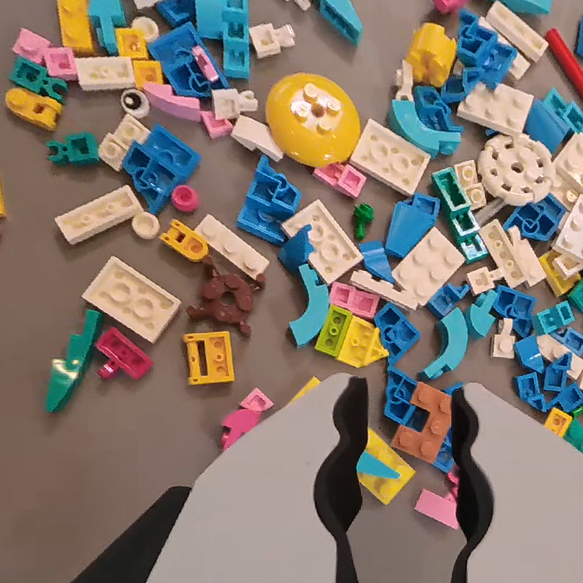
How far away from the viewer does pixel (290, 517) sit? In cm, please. 8.3
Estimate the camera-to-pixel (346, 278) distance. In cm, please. 20.7
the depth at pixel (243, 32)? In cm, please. 22.2
